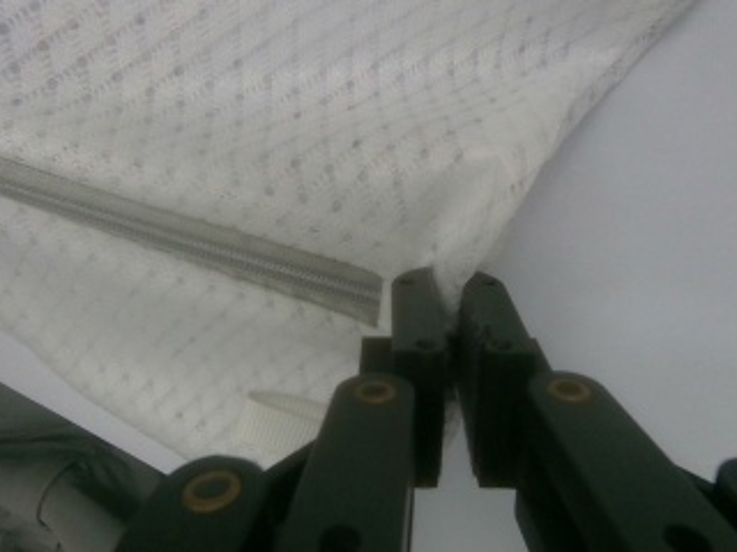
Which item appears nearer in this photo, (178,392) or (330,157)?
(330,157)

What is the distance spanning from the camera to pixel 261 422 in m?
0.14

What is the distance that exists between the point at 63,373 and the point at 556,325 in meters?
0.16

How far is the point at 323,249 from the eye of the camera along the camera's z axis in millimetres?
123

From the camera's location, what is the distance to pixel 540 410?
64 millimetres

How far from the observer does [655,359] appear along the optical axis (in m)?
0.14

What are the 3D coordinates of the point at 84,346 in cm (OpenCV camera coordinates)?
(-8.9, 2.2, 16.2)

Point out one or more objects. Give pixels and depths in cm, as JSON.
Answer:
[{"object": "zipper", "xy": [139, 235], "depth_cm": 13.8}]

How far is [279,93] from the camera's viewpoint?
0.407 feet

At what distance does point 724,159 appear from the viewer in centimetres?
13.0

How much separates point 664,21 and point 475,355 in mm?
92

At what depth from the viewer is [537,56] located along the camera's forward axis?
101 millimetres

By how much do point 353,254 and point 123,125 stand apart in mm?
73

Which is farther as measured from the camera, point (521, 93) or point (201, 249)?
point (201, 249)

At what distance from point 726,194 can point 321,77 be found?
0.11 meters

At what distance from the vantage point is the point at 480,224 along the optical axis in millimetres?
103

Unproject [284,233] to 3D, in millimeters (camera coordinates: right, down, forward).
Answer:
(-21, -11, 125)

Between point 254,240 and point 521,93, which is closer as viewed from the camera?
point 521,93
